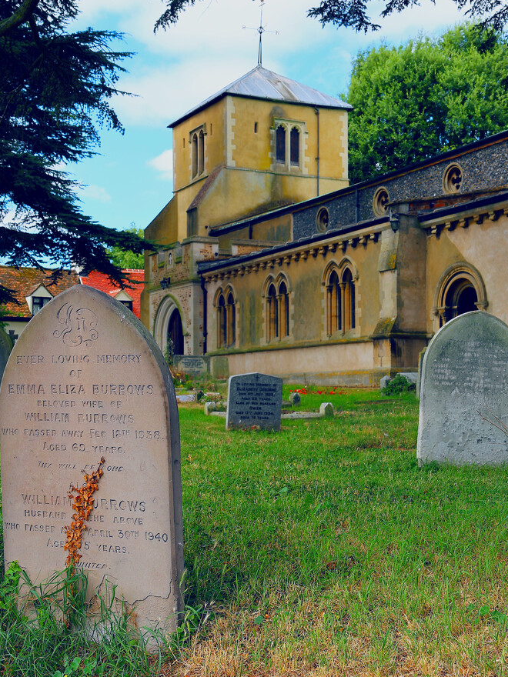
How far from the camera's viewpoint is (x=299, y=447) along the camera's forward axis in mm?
9960

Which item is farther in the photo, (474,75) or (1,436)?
(474,75)

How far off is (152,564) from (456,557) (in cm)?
197

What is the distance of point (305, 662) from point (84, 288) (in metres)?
2.16

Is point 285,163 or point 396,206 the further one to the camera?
point 285,163

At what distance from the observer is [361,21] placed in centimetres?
1210

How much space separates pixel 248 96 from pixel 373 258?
18.8 metres

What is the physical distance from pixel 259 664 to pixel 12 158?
1647 centimetres

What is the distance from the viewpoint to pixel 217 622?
3904 mm

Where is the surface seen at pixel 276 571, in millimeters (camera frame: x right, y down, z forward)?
(136, 1400, 4608)

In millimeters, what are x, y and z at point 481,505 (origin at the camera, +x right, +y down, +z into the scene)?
(1831, 1346, 6161)

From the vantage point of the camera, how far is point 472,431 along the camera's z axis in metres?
8.20

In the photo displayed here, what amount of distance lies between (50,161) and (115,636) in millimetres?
17215

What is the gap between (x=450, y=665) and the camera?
337 centimetres

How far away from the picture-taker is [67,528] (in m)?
4.14

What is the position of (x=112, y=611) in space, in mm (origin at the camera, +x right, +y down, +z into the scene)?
(-723, 1397, 3944)

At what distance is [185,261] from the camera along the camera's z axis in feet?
116

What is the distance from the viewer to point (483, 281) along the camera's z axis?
20856 mm

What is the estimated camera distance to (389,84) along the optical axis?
41.8m

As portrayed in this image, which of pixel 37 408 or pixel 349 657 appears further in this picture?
pixel 37 408

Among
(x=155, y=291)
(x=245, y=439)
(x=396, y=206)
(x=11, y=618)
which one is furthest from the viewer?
(x=155, y=291)

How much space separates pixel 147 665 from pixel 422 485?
13.3 feet

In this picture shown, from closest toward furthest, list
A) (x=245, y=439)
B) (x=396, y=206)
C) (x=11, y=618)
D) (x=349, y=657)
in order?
(x=349, y=657), (x=11, y=618), (x=245, y=439), (x=396, y=206)
